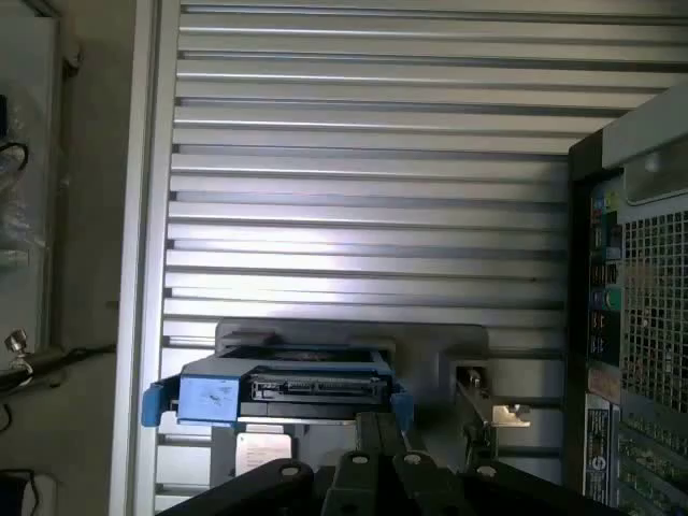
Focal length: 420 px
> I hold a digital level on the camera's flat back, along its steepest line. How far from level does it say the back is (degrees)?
approx. 4 deg
